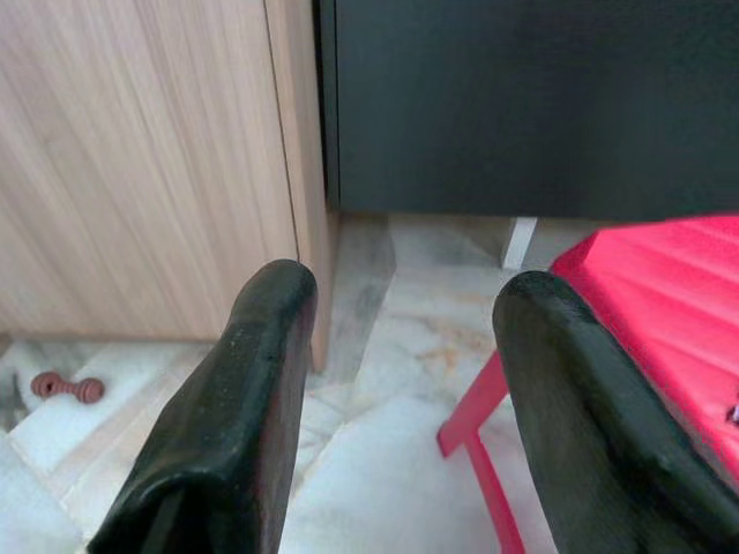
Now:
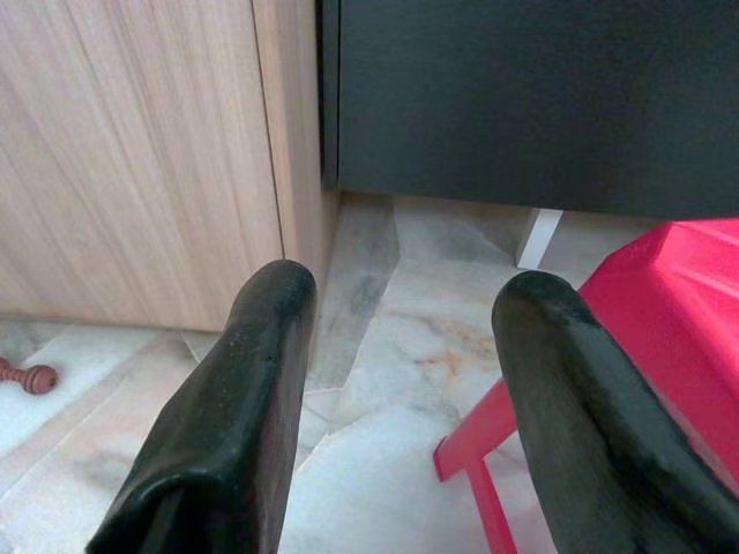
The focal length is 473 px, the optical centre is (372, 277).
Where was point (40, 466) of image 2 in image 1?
[98, 464]
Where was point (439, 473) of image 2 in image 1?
[442, 451]
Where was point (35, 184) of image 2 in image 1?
[95, 223]
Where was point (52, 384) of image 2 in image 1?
[101, 394]
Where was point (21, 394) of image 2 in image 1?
[75, 403]
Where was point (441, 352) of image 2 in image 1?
[438, 348]
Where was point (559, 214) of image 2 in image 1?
[534, 220]
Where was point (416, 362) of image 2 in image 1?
[416, 358]
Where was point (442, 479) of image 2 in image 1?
[445, 455]
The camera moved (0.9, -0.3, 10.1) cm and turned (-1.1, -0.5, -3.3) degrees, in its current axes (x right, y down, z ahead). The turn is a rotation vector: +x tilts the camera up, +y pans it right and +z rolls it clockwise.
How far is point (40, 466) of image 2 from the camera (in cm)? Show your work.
Match in image 1: (98, 464)
Lens distortion: small
Corrected for the turn = (98, 464) rotated by (1.1, 0.5, 3.3) degrees = (95, 437)
Shift in x = 95 - 40 = 55 px
Pixels from centre = 95 - 372 = -277 px
Depth = (focal length · move right - pixels from centre · move ahead) / shift = (473 · 0.9 - (-277) · 10.1) / 55 = (425.7 - (-2797.7)) / 55 = 3223.4 / 55 = 58.6 cm
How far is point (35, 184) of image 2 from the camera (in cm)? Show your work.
Match in image 1: (95, 223)
Lens distortion: small
Corrected for the turn = (95, 223) rotated by (1.1, 0.5, 3.3) degrees = (104, 198)
Shift in x = 104 - 35 = 69 px
Pixels from centre = 104 - 372 = -268 px
Depth = (focal length · move right - pixels from centre · move ahead) / shift = (473 · 0.9 - (-268) · 10.1) / 69 = (425.7 - (-2706.8)) / 69 = 3132.5 / 69 = 45.4 cm
